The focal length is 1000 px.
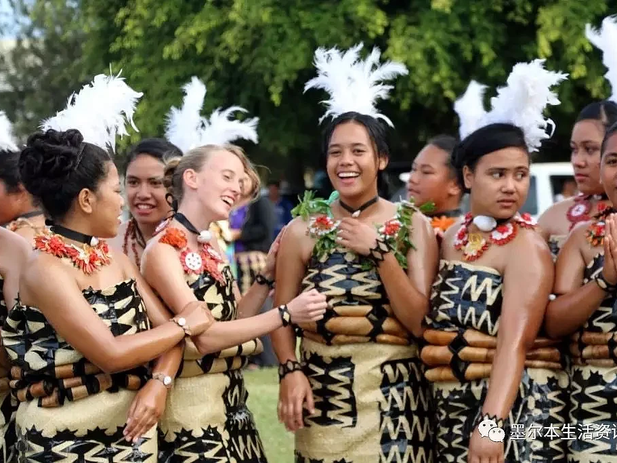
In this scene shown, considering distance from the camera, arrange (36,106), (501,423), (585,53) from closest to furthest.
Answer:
(501,423), (585,53), (36,106)

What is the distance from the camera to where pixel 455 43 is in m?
14.0

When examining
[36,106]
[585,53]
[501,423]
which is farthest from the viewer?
[36,106]

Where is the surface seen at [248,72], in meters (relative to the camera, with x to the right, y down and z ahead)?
(-0.85, -2.24, 14.21)

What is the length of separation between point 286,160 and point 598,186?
13.9 m

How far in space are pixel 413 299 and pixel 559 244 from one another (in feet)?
3.80

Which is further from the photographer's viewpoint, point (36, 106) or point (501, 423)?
point (36, 106)

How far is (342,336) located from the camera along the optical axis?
14.4 feet

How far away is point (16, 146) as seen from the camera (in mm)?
5571

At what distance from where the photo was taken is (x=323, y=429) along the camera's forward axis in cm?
443

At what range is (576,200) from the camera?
17.8ft

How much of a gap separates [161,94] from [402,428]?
11127 mm

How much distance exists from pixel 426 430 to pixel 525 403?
0.53 meters

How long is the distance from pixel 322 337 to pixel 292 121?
1100 cm

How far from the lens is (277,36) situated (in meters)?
13.8

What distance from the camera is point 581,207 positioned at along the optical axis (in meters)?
5.31

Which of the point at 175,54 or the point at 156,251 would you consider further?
the point at 175,54

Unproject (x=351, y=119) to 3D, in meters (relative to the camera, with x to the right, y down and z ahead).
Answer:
(0.20, -0.51, 4.59)

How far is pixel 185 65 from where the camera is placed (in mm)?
14961

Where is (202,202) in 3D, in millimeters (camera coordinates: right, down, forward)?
(-468, -129, 4443)

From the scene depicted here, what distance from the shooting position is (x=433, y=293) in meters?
4.36

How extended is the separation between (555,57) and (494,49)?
35.6 inches

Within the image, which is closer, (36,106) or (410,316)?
(410,316)
